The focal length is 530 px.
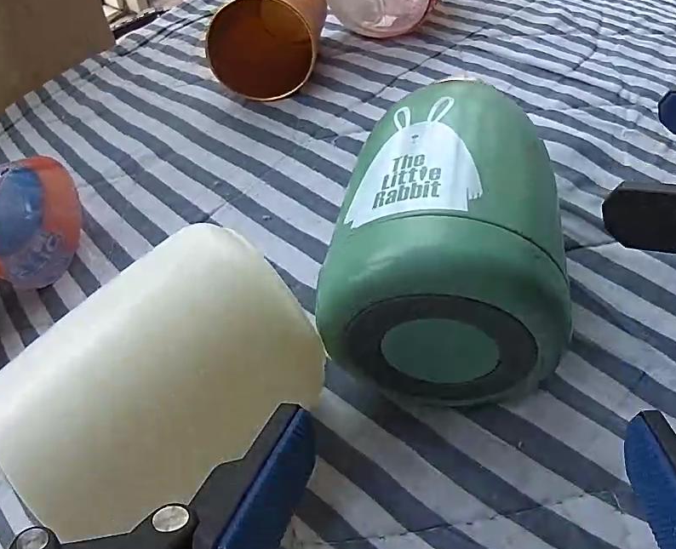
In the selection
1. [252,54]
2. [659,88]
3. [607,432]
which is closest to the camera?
[607,432]

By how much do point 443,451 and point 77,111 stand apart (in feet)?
1.28

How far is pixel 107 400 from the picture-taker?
0.406 ft

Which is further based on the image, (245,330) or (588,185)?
(588,185)

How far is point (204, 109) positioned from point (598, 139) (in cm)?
25.1

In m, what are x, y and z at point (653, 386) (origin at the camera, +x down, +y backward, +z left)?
(0.042, -0.161, -0.111)

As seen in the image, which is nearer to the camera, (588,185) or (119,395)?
(119,395)

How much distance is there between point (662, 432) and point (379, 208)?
0.09 meters

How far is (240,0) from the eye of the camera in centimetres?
29.1

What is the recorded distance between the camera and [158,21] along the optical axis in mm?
486

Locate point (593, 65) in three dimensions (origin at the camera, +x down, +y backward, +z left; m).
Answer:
(-0.143, -0.302, -0.165)

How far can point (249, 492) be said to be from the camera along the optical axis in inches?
3.36

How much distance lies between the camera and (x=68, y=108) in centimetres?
39.5

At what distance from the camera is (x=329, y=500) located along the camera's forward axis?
6.44 inches

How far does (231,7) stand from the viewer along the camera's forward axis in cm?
29.5

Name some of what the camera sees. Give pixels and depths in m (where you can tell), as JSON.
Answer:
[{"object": "blue-orange bottle", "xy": [5, 219]}, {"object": "cream cup", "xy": [152, 379], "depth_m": 0.129}]

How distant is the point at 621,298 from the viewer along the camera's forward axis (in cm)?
18.7

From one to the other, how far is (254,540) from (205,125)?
0.29m
